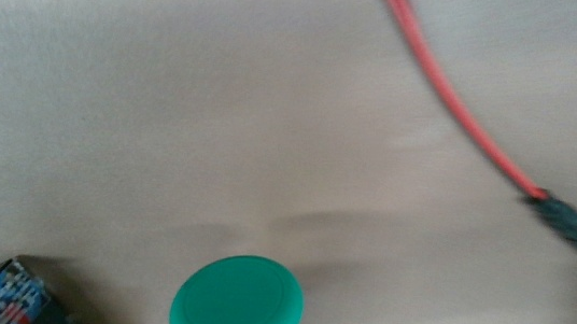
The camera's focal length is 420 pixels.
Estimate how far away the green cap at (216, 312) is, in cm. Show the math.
True size ≈ 3.9 cm
Endpoints: (169, 319), (303, 301)
Size in pixels = √((303 − 169)² + (319 − 301)²) = 135 px
Depth = focal length × true size ÷ size in pixels = 420 × 3.9 ÷ 135 = 12.1 cm
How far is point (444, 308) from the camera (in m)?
0.18
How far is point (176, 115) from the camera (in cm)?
14.5
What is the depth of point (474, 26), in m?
0.13
